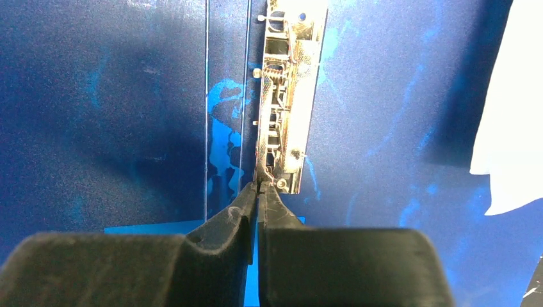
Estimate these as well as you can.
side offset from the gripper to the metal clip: 2 cm right
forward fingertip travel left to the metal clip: 5 cm
